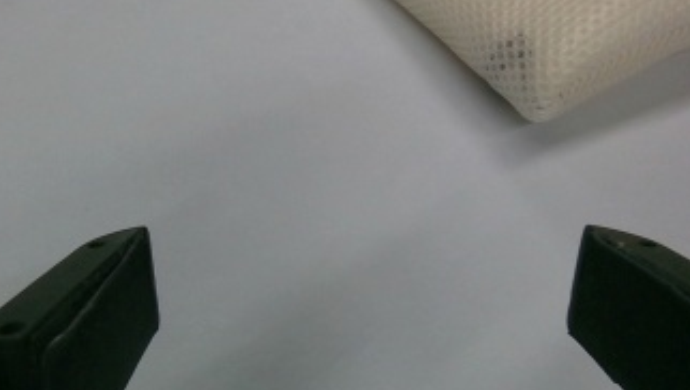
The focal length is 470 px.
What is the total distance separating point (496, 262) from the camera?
0.166m

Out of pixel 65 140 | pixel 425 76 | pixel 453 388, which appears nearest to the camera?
pixel 453 388

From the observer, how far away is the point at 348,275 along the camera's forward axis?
15.8 centimetres

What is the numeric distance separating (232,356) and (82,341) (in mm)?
79

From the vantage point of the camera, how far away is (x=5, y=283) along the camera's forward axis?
14.2 cm

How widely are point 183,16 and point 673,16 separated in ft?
0.660

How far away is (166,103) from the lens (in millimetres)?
187

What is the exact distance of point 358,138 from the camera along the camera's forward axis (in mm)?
189

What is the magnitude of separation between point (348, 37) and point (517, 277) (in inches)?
5.09

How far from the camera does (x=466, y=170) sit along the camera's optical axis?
0.186 metres

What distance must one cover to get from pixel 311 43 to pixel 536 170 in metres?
0.111

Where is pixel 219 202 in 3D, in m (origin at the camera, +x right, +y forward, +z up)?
(-0.045, 0.166, -0.003)

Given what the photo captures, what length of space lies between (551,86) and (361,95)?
0.073 meters

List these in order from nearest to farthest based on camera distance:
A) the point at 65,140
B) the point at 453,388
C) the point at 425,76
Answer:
the point at 453,388 → the point at 65,140 → the point at 425,76

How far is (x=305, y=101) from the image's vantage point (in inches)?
7.70

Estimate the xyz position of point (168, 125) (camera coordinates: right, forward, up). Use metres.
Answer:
(-0.070, 0.182, 0.028)

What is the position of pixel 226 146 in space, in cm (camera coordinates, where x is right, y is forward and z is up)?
(-4.6, 17.9, 1.9)

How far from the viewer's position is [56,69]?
190 millimetres

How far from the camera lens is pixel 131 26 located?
0.208 meters

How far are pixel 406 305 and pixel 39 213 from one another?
13.1 centimetres

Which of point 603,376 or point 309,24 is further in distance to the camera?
point 309,24

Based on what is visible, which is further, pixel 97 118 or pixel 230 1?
pixel 230 1
